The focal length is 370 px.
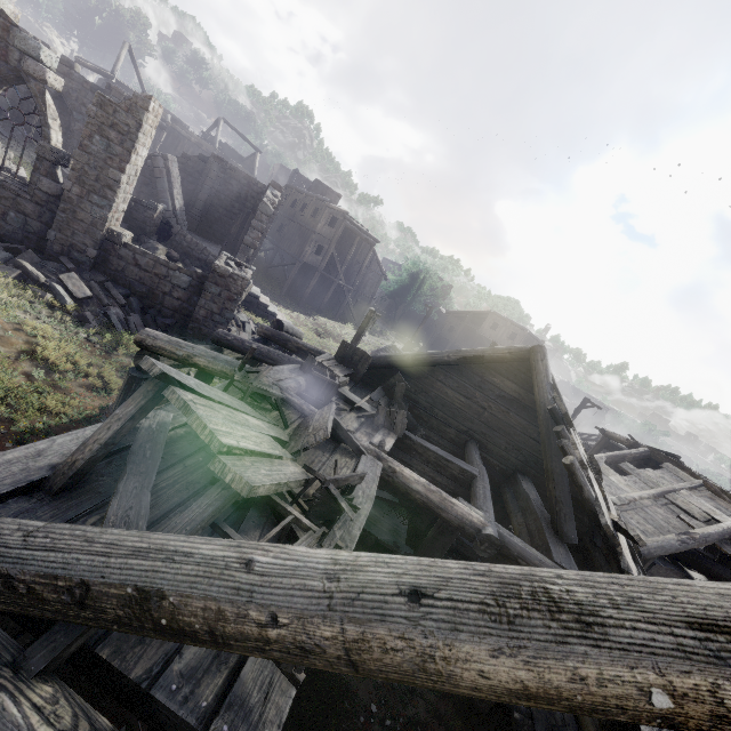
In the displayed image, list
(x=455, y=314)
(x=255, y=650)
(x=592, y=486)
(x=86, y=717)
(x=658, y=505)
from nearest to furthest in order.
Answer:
(x=255, y=650)
(x=86, y=717)
(x=592, y=486)
(x=658, y=505)
(x=455, y=314)

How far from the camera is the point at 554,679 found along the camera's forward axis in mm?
1193

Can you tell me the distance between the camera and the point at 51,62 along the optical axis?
10836 mm

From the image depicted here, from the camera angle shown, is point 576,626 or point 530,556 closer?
point 576,626

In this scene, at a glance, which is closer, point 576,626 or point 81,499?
point 576,626

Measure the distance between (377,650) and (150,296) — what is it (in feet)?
48.7

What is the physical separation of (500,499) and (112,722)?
947 cm

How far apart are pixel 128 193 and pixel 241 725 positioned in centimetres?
1515

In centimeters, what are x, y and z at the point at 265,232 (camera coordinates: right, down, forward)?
(-715, -952, 2614)

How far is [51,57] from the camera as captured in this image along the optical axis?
35.3 feet

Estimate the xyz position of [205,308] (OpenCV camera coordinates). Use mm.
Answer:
(-6013, -2118, 13695)

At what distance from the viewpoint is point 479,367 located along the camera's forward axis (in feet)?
33.8

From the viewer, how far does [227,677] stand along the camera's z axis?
7.93 ft

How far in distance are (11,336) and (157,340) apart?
4.47 metres

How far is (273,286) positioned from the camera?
33906 mm

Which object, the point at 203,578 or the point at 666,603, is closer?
the point at 666,603

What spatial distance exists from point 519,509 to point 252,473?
7957 millimetres

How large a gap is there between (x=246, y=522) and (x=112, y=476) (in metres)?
1.27

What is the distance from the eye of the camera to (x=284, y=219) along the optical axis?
36656mm

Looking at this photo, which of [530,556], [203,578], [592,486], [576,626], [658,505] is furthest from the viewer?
[658,505]

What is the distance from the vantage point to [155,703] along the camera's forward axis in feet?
7.06

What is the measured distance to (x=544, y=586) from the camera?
135cm

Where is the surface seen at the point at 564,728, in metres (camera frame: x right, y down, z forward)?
(3.99, 7.26, 7.32)
